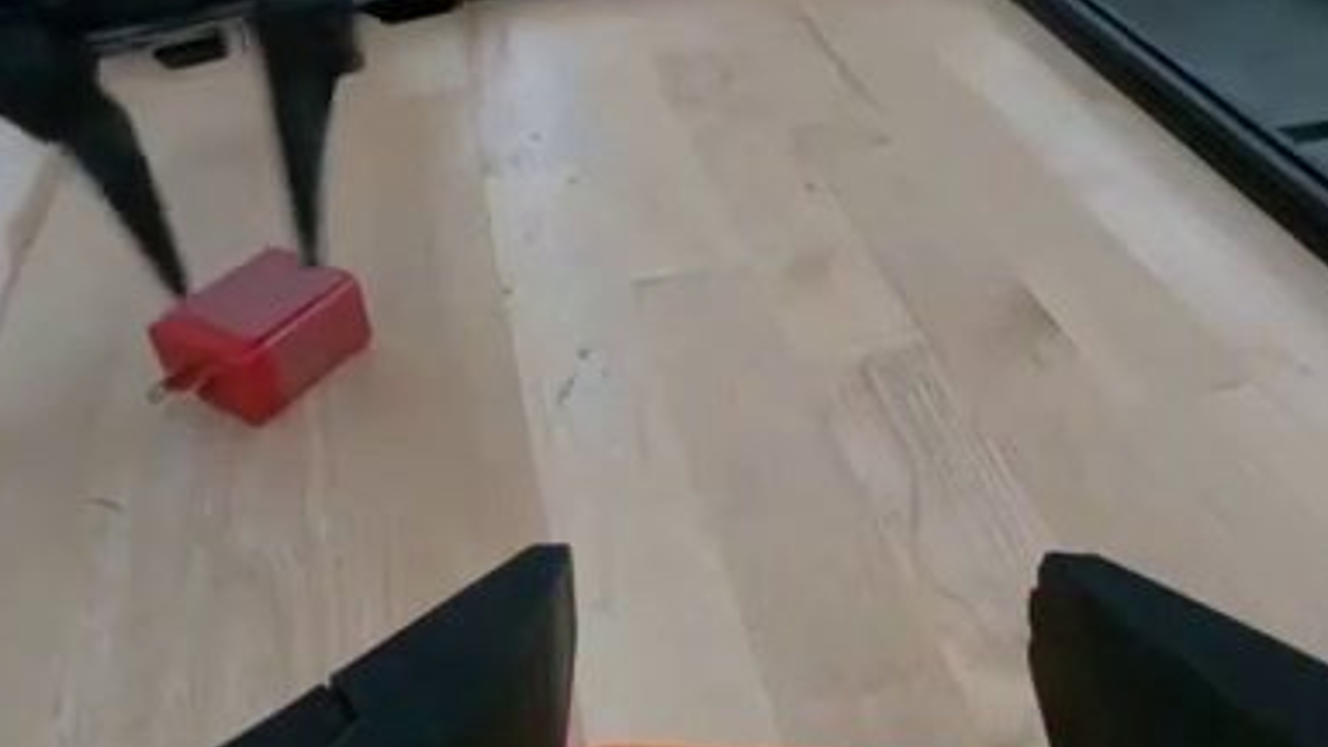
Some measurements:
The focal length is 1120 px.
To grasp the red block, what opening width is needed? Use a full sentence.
The red block has a width of 6.5 cm.
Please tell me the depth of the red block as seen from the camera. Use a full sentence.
The camera's distance to the red block comes out to 35.9 cm.
